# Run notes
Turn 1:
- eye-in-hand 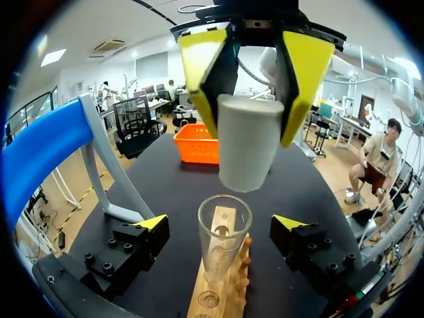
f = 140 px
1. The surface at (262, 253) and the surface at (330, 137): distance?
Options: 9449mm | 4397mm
4397mm
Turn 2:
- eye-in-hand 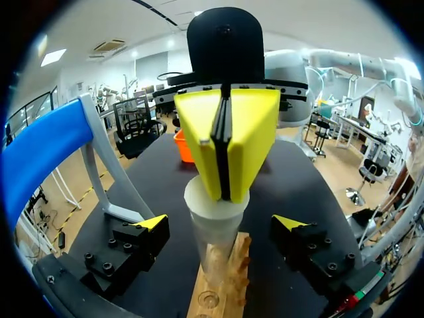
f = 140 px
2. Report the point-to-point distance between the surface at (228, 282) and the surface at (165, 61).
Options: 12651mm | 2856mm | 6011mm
6011mm
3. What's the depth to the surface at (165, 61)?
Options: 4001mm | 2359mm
4001mm
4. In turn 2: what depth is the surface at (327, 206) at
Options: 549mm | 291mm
291mm
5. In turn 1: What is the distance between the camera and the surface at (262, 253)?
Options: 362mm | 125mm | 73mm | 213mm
213mm
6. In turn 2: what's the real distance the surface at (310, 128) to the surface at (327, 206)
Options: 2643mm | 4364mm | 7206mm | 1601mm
4364mm
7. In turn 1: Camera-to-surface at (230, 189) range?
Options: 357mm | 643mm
357mm
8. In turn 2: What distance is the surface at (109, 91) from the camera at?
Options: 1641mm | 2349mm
1641mm
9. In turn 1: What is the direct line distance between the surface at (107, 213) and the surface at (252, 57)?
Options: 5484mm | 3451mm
5484mm
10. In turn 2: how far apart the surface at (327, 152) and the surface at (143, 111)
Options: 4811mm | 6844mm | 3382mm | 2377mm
3382mm
